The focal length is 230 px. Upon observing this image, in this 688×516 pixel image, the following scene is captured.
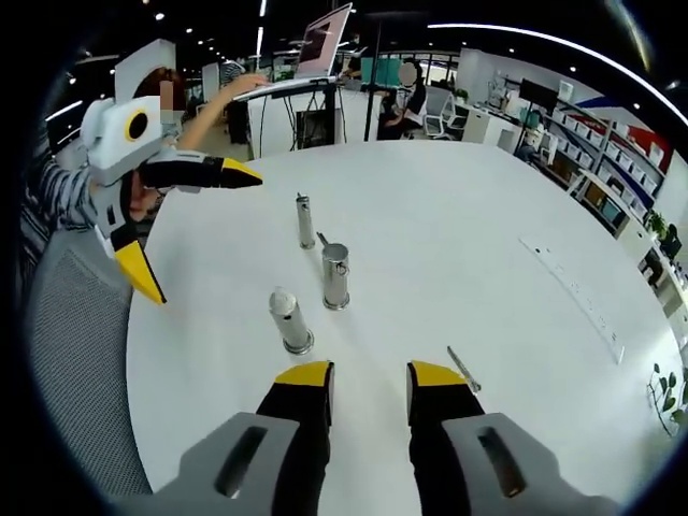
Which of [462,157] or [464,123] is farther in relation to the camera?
[464,123]

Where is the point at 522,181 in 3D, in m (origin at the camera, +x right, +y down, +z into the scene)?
(0.500, -0.247, 0.521)

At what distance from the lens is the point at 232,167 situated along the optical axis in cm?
19.4

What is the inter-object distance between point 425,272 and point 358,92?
77.28 inches

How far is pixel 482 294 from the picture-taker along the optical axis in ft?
0.756

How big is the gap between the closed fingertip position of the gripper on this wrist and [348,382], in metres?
0.052

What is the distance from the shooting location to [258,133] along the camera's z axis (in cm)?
154.6

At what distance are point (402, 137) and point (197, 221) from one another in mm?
2311

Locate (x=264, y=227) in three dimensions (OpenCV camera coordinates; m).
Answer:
(-0.125, -0.048, 0.284)

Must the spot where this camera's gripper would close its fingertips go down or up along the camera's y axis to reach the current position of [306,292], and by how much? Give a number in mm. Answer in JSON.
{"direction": "up", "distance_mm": 32}

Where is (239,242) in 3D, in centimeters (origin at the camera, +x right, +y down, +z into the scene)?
(-15.2, -2.6, 26.2)

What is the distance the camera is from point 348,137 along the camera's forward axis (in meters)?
1.815

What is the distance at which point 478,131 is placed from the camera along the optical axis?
96.09 inches

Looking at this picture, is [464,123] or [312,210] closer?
[312,210]

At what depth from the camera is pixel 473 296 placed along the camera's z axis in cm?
22.8

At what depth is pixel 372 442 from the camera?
0.425 feet

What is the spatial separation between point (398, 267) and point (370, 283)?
1.59 inches

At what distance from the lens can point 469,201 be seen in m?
0.373

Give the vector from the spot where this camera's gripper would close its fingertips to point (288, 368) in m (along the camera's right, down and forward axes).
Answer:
(-0.061, 0.025, 0.041)

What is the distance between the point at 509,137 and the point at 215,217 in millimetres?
3886

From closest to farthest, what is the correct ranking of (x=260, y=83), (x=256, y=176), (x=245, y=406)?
(x=245, y=406), (x=256, y=176), (x=260, y=83)

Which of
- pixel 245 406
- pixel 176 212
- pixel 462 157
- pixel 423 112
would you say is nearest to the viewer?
pixel 245 406

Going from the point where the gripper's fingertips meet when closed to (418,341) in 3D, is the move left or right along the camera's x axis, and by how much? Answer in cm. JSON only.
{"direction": "right", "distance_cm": 5.1}

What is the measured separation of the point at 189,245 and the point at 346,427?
29.4 centimetres

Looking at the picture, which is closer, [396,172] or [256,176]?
[256,176]

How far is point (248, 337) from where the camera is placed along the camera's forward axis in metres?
0.181

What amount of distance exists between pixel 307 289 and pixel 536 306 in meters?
0.279
